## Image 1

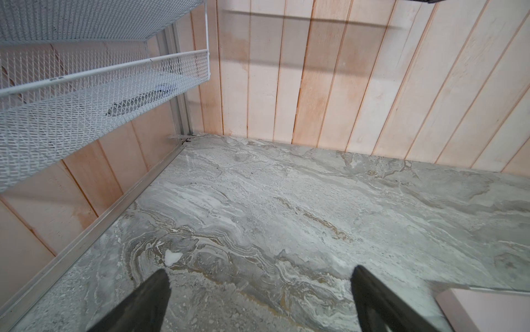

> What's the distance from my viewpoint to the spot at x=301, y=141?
Approximately 482 millimetres
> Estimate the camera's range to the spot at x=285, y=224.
Approximately 267 millimetres
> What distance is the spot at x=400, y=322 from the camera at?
Approximately 62 millimetres
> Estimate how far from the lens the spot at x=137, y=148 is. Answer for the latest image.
Approximately 377 millimetres
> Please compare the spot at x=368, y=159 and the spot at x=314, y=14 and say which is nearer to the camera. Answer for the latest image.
The spot at x=314, y=14
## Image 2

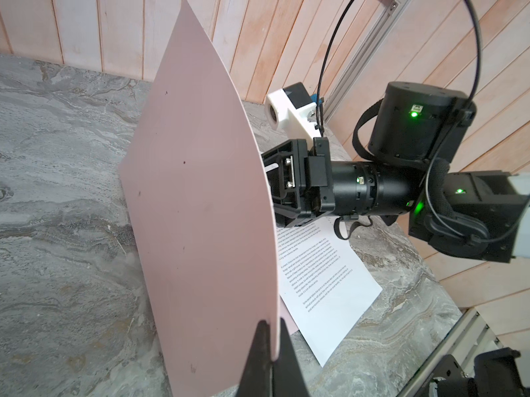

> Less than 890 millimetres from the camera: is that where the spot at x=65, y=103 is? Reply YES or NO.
YES
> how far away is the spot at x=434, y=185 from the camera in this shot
Approximately 202 millimetres
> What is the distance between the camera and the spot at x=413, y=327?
Approximately 432 millimetres
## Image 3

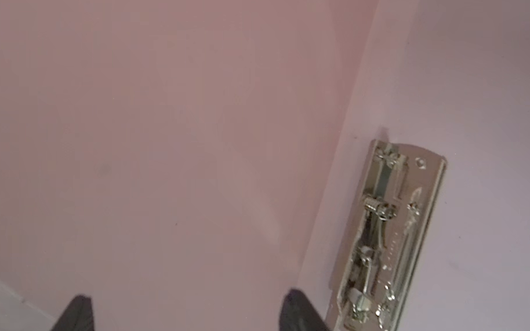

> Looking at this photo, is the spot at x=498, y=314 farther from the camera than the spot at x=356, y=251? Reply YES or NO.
NO
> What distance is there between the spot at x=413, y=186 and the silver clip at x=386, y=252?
Approximately 34 millimetres
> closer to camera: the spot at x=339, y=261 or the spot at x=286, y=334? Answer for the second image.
The spot at x=286, y=334
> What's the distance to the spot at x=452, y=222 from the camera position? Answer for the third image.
Approximately 201 millimetres
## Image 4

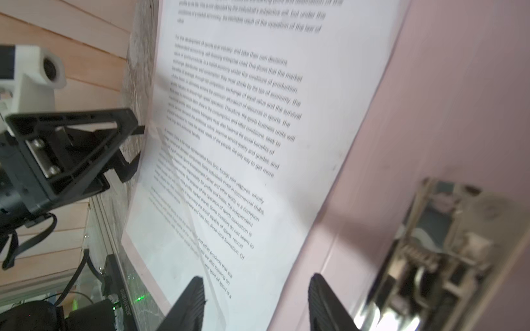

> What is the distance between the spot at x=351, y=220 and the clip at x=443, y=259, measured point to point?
Approximately 37 millimetres
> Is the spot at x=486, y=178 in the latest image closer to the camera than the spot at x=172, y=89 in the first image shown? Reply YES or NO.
YES
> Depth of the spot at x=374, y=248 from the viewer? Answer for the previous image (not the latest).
Approximately 225 millimetres
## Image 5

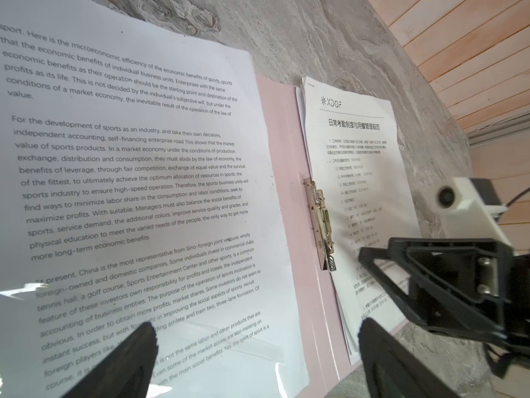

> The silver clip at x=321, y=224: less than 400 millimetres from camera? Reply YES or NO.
YES
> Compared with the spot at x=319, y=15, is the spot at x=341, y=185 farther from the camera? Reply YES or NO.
NO
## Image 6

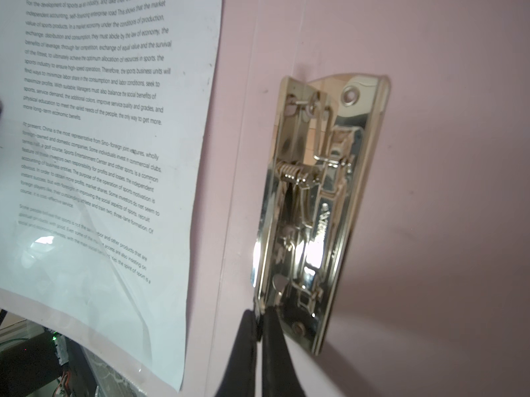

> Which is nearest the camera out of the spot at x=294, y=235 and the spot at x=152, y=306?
The spot at x=294, y=235
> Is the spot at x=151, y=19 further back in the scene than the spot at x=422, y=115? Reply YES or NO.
YES
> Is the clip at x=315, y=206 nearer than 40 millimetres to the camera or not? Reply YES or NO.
NO
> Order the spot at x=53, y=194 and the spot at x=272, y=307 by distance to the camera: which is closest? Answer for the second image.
The spot at x=272, y=307
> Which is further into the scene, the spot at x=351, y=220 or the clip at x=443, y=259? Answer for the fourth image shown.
The spot at x=351, y=220
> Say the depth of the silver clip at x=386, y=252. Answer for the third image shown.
Approximately 220 millimetres
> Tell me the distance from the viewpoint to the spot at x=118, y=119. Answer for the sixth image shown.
Approximately 130 millimetres
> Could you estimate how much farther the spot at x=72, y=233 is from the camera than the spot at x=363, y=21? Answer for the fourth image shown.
Approximately 423 millimetres
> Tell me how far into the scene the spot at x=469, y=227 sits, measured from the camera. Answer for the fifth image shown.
Approximately 222 millimetres
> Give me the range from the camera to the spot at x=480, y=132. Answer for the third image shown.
Approximately 195 millimetres
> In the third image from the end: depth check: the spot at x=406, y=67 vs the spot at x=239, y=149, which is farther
The spot at x=239, y=149
